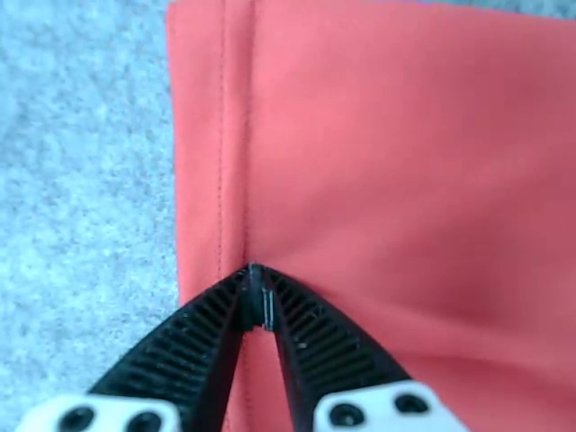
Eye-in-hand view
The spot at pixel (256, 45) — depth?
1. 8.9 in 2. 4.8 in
2. 4.8 in

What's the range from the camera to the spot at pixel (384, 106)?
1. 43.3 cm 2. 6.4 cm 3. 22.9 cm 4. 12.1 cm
4. 12.1 cm

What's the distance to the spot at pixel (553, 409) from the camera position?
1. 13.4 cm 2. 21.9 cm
1. 13.4 cm

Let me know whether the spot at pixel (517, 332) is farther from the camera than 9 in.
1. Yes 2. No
2. No

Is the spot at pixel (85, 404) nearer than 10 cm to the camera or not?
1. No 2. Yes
2. Yes

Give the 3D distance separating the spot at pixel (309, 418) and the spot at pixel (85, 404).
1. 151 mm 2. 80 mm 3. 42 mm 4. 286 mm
3. 42 mm

